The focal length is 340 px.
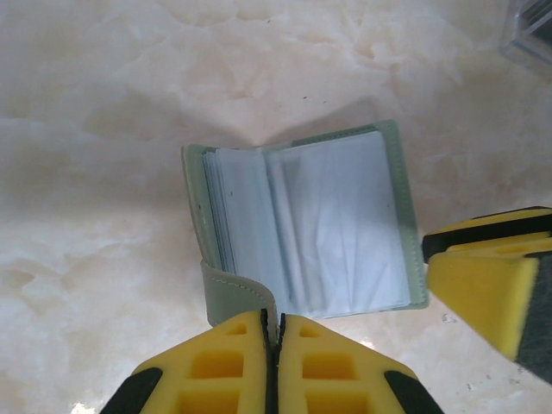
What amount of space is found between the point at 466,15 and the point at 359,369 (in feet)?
0.855

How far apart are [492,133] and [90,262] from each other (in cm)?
27.0

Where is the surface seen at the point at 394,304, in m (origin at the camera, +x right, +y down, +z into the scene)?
(0.075, 0.057, 0.203)

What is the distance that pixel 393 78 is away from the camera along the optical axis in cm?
21.6

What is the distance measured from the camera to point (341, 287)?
195 mm

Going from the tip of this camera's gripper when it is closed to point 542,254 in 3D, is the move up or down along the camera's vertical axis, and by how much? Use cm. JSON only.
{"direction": "up", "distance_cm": 2.0}

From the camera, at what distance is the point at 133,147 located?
17.6cm

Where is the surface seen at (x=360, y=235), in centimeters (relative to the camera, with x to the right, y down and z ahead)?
(5.2, 1.5, 19.7)

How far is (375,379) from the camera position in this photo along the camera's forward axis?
0.198 feet

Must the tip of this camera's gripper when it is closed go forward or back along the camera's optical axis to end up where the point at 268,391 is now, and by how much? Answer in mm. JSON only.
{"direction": "back", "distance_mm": 33}

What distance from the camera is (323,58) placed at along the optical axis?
0.665 feet

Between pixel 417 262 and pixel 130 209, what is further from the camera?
pixel 417 262

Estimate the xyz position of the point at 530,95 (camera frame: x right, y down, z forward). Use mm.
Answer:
(191, -84, 246)

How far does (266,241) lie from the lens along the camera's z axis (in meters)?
0.189

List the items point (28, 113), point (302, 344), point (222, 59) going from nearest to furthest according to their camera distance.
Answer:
point (302, 344), point (28, 113), point (222, 59)

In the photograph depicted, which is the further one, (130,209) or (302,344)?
(130,209)

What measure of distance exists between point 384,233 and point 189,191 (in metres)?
0.114

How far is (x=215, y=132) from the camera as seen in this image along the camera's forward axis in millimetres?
187

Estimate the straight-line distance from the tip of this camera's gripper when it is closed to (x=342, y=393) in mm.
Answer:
38

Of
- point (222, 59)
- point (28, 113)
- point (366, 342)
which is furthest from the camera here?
point (366, 342)

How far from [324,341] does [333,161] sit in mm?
135

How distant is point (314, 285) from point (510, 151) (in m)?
0.178

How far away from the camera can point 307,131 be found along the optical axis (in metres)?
0.201

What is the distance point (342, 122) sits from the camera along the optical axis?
207 mm

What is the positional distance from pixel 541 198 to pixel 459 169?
7.9 cm

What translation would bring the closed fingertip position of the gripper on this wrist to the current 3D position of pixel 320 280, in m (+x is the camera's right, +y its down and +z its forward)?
(0.028, 0.006, 0.100)
